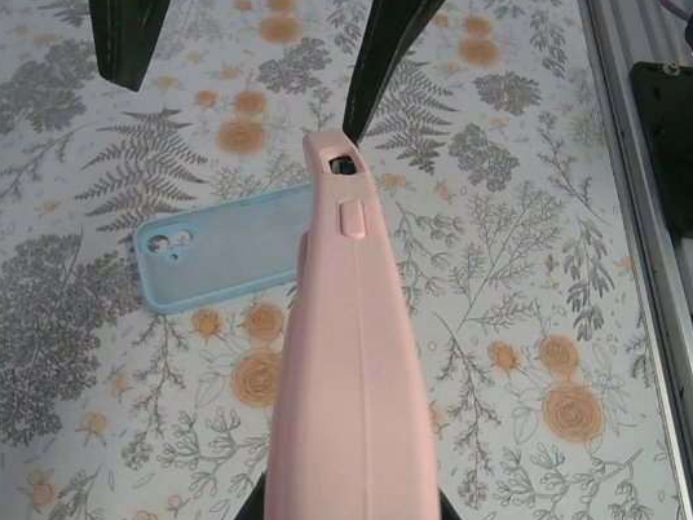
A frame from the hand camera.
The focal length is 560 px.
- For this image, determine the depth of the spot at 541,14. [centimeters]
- 59.4 centimeters
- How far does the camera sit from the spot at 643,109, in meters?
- 0.509 meters
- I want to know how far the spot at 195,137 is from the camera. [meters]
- 0.469 meters
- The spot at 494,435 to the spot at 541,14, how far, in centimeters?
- 45.3 centimeters
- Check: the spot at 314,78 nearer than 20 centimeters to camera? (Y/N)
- N
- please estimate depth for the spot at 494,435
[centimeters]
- 35.2 centimeters
